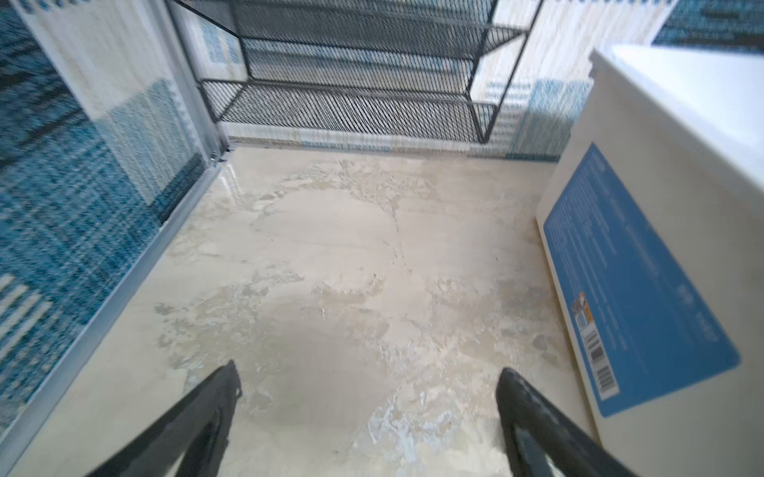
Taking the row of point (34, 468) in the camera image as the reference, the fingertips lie above it.
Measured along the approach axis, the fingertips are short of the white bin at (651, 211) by 3 inches.
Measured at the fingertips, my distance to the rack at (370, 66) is 15 inches.
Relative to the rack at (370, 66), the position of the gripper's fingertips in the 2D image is lower.
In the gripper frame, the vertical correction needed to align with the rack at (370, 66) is 4 inches up.
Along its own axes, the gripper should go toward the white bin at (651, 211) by 7 inches to the right and 1 inch up.
